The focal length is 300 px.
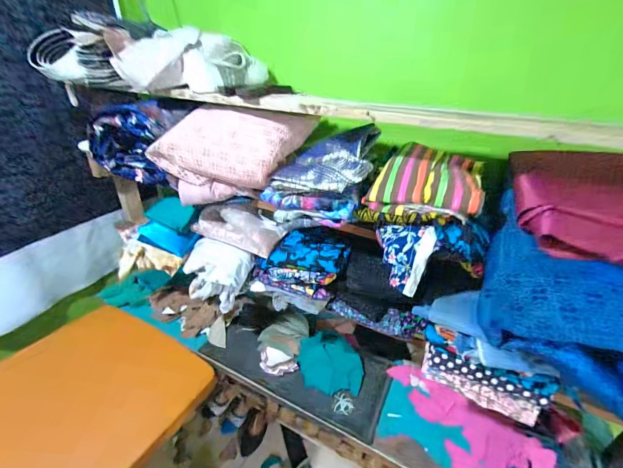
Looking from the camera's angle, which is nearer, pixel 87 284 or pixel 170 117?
pixel 170 117

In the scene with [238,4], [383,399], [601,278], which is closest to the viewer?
[601,278]

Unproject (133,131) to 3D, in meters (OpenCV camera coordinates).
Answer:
(-0.455, -0.263, 0.778)

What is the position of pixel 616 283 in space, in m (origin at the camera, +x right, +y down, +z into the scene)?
(0.346, 0.056, 0.345)

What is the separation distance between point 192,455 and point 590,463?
1.319 meters

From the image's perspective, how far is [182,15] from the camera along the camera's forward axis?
1110mm

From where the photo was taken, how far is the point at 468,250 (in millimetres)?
489

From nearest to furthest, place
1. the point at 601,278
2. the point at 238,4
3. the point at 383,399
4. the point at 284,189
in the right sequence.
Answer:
the point at 601,278, the point at 284,189, the point at 383,399, the point at 238,4

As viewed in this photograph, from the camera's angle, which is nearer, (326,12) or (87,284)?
(326,12)

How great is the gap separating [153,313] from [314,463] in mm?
867

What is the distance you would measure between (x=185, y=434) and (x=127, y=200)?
1020 millimetres

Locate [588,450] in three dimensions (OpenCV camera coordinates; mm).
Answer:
(633, 495, 697)

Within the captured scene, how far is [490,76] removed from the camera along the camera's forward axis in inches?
28.41

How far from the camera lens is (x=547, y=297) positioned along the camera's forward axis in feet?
1.192

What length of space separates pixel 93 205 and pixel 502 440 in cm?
152.9

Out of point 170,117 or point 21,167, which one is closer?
point 170,117

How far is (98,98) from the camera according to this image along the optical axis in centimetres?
83.9

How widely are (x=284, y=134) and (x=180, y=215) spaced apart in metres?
0.379

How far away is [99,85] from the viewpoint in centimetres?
82.4

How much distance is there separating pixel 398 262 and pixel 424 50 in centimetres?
58.0

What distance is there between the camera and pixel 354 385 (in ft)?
2.755

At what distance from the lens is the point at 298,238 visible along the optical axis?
0.746 metres

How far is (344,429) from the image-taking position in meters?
0.753
